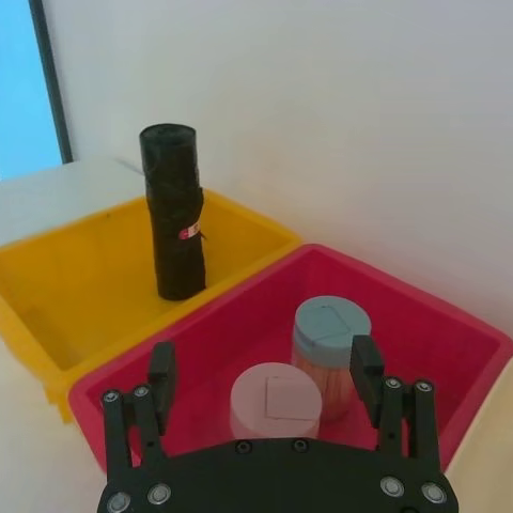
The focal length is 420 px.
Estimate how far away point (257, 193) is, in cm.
46.4
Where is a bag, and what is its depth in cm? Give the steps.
Location: (174, 214)
Edges: (150, 215), (202, 208)
Apparent size = √((202 − 150)² + (215 − 208)²) = 52 px
Physical size ≈ 4.4 cm
Distance = focal length × physical size / apparent size = 420 × 4.4 / 52 = 35.5 cm
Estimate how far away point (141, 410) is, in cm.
13.4
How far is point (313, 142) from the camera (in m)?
0.390
